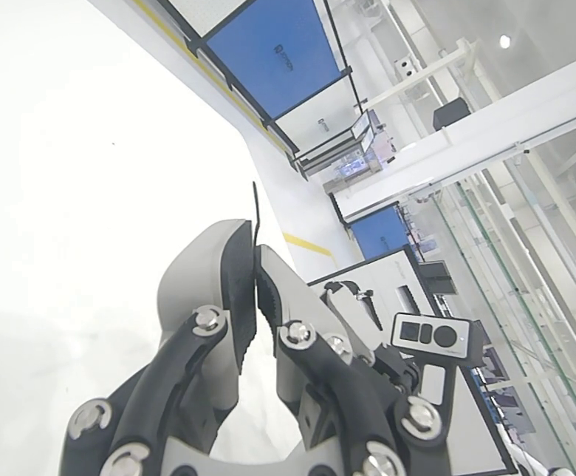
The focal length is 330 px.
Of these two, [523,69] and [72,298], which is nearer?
[72,298]

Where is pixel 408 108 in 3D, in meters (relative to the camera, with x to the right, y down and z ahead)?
(1.518, -1.700, 4.476)

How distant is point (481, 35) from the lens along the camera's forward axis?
4.249 metres

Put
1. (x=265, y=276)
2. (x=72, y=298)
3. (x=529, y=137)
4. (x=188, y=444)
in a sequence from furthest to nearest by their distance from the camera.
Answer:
(x=529, y=137) > (x=72, y=298) > (x=265, y=276) > (x=188, y=444)

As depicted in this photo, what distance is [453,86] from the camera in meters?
4.391

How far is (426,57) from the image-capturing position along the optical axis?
4567 millimetres

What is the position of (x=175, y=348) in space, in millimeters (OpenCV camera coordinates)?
(-30, 29, 82)

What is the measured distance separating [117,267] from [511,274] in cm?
534.6

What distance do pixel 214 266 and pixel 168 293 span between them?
0.060 feet

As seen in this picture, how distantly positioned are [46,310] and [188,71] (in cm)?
198.2

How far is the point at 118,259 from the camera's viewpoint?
260 millimetres

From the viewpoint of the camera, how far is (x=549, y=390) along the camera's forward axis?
4552mm

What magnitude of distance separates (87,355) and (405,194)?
12.476ft

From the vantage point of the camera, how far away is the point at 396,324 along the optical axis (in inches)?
11.45

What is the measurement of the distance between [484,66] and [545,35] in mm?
752

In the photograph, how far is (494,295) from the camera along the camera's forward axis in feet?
15.530

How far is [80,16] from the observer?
0.316 meters

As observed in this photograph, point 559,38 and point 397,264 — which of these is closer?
point 397,264

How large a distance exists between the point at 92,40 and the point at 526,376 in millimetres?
5676

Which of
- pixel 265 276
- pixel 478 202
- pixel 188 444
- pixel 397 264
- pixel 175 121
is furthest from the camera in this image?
pixel 478 202

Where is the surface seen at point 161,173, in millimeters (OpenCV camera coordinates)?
(-151, -76, 363)

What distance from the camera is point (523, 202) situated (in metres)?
4.569
